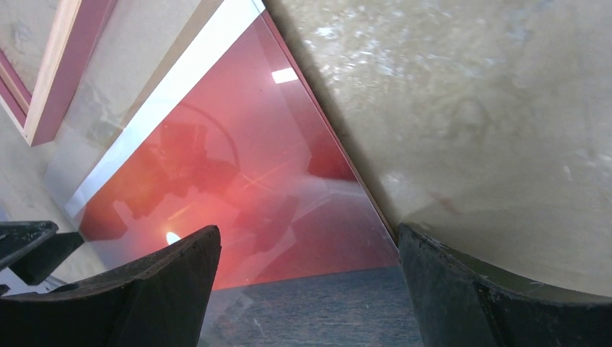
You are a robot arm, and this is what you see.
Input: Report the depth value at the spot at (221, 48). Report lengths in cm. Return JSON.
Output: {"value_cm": 16.2}
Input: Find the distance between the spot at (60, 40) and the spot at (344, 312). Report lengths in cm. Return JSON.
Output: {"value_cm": 27.0}
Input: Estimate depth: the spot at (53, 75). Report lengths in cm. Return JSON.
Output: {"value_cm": 24.1}
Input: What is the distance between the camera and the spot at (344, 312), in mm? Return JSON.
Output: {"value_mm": 192}
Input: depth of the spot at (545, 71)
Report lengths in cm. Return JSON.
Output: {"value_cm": 9.9}
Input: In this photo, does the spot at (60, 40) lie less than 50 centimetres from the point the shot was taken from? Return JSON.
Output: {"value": true}
